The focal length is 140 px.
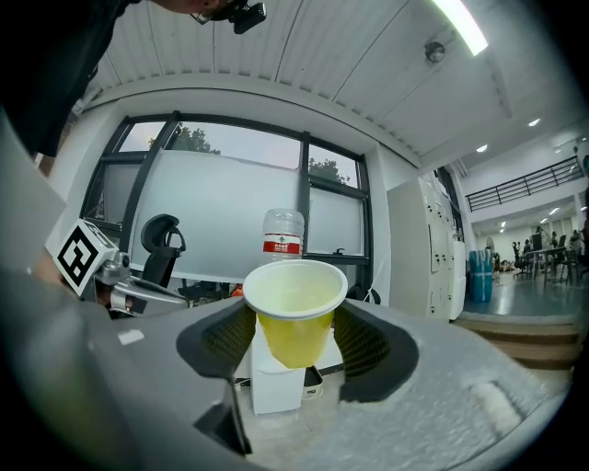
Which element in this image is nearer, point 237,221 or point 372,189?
point 237,221

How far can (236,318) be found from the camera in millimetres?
79

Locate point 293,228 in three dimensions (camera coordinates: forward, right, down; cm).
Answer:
(72.1, -1.2, -2.8)

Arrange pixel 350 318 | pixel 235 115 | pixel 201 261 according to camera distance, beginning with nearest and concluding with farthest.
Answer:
pixel 350 318, pixel 201 261, pixel 235 115

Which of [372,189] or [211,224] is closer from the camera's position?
[211,224]

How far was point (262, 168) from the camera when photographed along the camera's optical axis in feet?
4.360

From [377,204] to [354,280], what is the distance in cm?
92.0

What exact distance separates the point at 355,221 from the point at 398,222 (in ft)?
1.591

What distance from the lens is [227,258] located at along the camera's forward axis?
1.110m

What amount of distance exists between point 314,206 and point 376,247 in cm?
81.6

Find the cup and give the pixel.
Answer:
(294, 311)

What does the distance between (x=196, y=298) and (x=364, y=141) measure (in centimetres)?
257.4

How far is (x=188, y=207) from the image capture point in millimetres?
1068

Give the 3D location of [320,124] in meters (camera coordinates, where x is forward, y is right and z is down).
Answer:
(1.388, 0.299, -1.291)

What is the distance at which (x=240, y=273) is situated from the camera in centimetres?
112.1

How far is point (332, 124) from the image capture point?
136.8 centimetres

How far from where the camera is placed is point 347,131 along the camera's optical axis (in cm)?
141.8

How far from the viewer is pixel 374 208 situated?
58.75 inches
